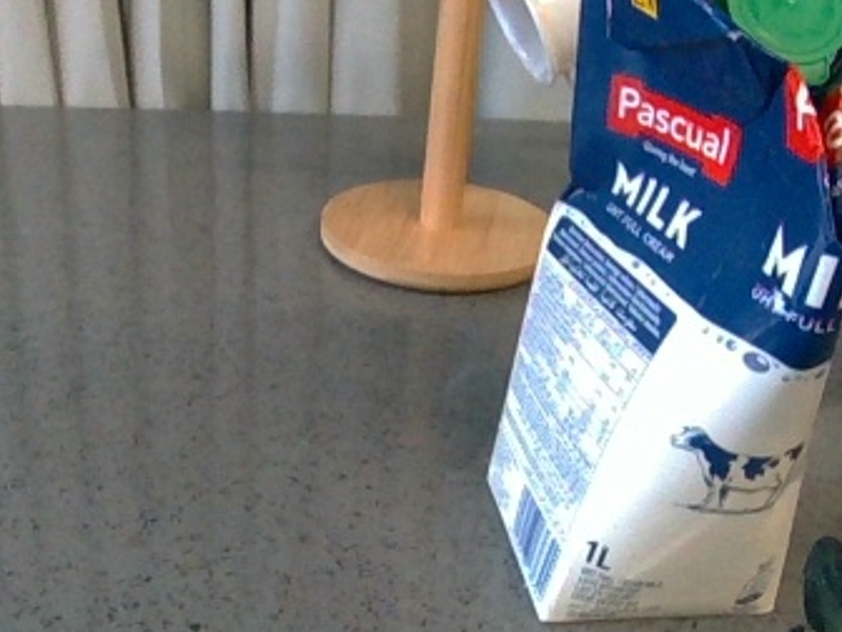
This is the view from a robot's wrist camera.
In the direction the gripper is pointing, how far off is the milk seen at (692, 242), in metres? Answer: about 0.154 m
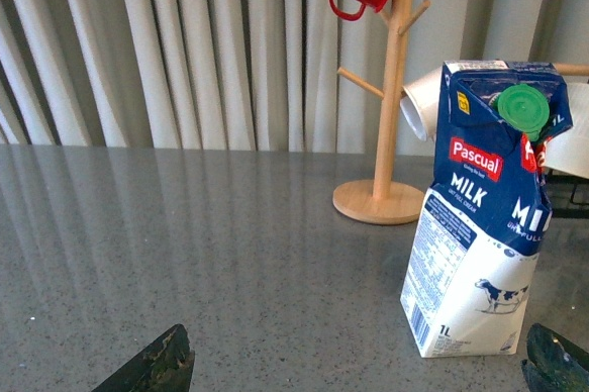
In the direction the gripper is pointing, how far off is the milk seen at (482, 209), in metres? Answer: about 0.154 m
